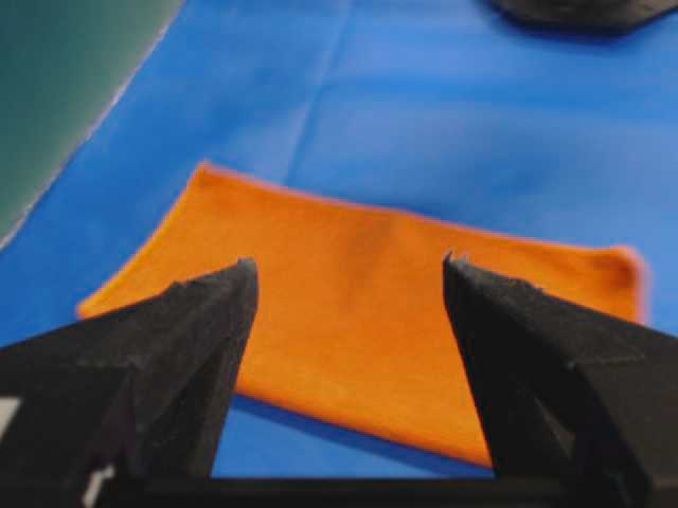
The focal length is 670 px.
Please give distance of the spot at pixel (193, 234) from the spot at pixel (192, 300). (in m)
0.332m
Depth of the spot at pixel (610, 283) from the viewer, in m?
0.386m
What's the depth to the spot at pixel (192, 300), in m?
0.112m
